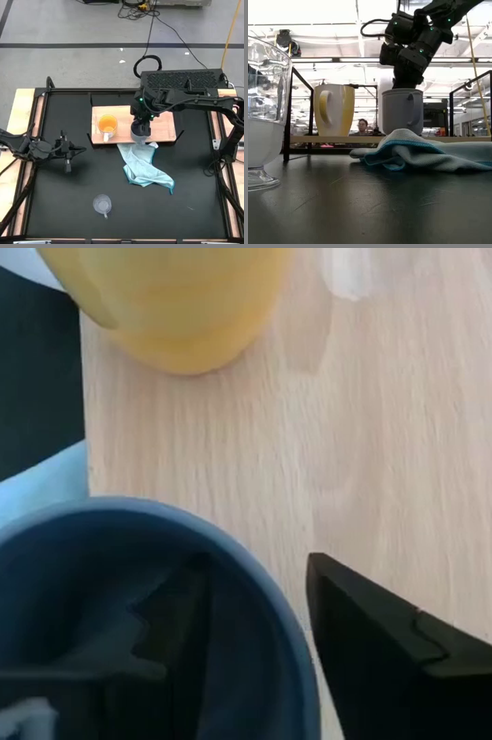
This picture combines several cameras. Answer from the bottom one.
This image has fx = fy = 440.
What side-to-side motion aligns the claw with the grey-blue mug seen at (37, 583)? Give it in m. left: 0.06m
